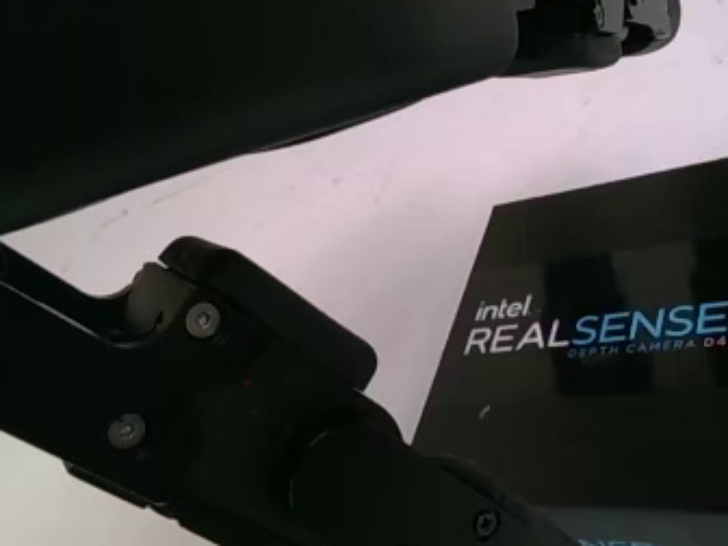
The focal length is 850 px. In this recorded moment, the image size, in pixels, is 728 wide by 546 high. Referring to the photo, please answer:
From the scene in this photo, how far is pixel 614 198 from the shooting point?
20.9 centimetres

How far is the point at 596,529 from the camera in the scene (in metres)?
0.167

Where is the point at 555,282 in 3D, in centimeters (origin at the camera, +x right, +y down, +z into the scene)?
(4.6, 0.2, 20.2)

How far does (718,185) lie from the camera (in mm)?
190

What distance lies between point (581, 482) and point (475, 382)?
0.134 ft

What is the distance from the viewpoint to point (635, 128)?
0.277 metres

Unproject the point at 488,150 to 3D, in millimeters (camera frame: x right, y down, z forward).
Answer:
(47, -46, 318)

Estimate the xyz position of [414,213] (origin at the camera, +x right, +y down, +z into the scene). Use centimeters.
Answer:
(2.0, -2.3, 32.1)

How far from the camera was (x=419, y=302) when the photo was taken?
290mm

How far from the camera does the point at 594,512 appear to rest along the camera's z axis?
0.161m

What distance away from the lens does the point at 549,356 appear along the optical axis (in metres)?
0.190

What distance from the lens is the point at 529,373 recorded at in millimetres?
190

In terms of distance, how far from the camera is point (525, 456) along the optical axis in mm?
177
